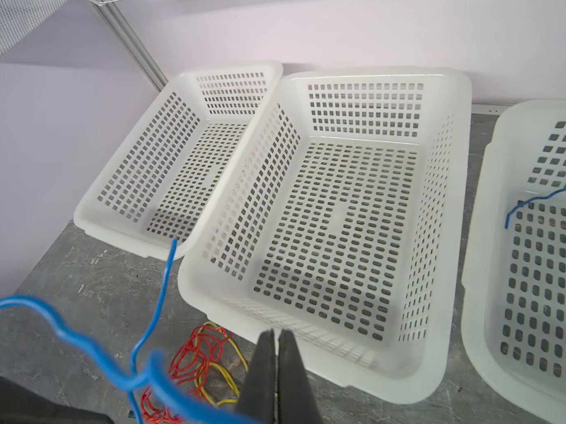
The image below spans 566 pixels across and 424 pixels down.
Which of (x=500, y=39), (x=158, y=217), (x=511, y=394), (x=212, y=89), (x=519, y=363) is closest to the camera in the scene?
(x=511, y=394)

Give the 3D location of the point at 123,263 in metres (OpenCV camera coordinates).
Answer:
(-0.285, 0.084, 0.492)

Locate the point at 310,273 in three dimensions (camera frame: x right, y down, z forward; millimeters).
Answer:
(35, 74, 372)

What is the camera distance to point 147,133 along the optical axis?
509 millimetres

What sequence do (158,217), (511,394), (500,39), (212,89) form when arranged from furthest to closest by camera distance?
(212,89) > (158,217) > (500,39) > (511,394)

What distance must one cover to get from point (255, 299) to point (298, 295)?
0.059 meters

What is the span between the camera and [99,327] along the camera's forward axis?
44.5cm

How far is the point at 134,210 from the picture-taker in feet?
1.636

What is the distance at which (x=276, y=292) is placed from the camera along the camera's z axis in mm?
374

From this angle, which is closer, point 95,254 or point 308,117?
point 308,117

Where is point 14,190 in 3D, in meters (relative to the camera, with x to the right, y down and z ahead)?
(-0.550, -0.042, 0.544)

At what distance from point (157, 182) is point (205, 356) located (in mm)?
315

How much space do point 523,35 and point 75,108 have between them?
82.4 cm

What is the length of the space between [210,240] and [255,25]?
39.3 cm

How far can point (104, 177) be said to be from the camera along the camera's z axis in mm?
459

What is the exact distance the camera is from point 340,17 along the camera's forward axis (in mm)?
420

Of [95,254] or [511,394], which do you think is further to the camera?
[95,254]

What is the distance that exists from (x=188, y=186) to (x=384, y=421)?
0.433m

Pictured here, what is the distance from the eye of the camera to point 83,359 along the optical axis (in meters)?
0.427

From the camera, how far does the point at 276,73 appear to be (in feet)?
1.417

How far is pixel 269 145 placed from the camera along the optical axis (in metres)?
0.414

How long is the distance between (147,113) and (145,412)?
0.446m

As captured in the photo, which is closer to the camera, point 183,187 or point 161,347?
point 161,347
